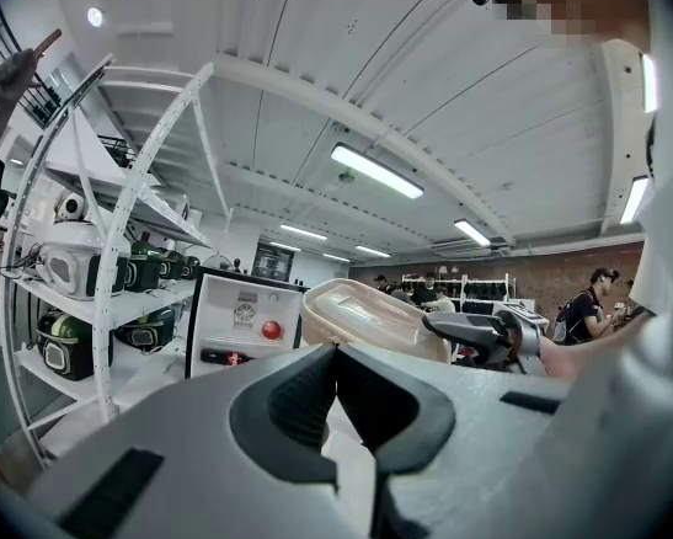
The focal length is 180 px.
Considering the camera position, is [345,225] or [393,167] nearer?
[393,167]

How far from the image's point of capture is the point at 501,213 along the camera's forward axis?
2453 mm

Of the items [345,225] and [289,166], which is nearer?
[289,166]

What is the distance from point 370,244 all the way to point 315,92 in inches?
160.05

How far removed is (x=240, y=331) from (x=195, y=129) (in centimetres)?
96.8

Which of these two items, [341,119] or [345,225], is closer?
[341,119]

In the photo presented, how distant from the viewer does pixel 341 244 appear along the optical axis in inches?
179.10

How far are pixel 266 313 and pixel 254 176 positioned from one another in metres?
2.783

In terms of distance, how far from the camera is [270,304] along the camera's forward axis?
0.874 metres

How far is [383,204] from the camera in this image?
3190 mm

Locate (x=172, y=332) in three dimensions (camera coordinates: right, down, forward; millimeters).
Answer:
(-1158, 478, 1043)

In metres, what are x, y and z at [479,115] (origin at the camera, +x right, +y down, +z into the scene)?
(1.252, -1.297, 1.056)

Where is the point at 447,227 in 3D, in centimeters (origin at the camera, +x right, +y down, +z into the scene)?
(229.9, -84.7, 347.4)

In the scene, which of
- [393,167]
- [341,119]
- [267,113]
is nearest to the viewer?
[341,119]

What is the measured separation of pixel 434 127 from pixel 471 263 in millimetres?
3508

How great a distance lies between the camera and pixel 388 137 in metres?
1.472

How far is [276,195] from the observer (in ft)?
11.088

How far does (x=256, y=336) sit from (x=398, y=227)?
383.2cm

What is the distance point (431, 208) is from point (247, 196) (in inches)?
145.77

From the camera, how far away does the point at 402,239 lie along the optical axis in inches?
168.17

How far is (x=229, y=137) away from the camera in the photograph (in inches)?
73.86

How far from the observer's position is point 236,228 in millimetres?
4357

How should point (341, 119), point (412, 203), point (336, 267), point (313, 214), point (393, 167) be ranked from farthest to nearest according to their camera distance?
point (336, 267) > point (313, 214) > point (412, 203) > point (393, 167) > point (341, 119)
